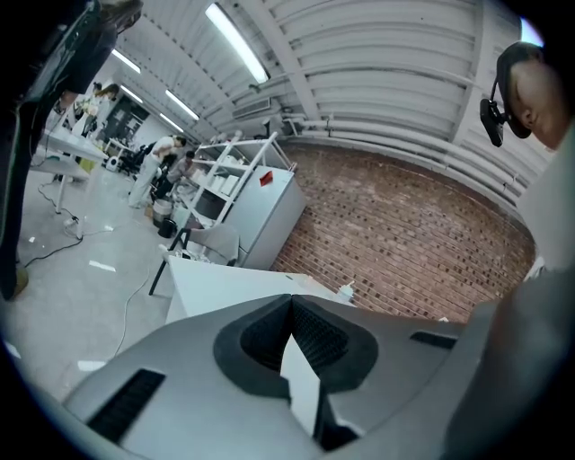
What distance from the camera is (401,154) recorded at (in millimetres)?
1326

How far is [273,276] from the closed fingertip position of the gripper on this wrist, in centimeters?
72.3

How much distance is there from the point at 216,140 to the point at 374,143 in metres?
3.131

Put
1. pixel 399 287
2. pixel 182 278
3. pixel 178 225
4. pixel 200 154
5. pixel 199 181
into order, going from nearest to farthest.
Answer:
pixel 182 278 → pixel 399 287 → pixel 178 225 → pixel 199 181 → pixel 200 154

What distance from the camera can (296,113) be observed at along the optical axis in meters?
1.827

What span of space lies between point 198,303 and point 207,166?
9.638ft

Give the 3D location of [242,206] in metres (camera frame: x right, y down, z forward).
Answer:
(-0.492, -0.225, 1.370)

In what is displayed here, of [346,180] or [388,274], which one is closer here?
[388,274]

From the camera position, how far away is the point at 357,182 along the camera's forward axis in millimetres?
1551

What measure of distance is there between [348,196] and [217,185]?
5.915ft

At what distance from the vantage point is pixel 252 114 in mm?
2122

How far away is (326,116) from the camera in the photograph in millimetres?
1780

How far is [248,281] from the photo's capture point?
548 mm

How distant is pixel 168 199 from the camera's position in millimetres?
2200

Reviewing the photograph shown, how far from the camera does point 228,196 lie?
1553 millimetres

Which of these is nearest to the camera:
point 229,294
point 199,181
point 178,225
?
point 229,294

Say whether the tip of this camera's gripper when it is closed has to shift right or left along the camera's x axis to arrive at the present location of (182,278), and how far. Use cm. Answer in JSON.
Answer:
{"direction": "left", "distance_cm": 30.6}

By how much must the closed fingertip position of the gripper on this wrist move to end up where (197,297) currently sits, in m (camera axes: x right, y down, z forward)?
(-0.243, 0.127, 0.176)

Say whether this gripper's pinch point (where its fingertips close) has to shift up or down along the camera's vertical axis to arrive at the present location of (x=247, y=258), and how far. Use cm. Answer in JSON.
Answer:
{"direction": "down", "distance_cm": 23.2}

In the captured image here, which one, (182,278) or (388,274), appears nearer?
(182,278)

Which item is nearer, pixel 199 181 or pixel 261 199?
pixel 261 199

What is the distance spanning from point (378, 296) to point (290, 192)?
134.7 cm

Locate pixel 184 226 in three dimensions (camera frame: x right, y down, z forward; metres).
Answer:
(-1.679, -0.012, 1.870)

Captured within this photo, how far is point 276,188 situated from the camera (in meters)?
1.244

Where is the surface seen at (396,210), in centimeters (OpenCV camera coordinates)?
(117.6, -18.5, 125.6)

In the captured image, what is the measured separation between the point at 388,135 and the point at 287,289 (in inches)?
77.13

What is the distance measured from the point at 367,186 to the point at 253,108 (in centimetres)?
229.9
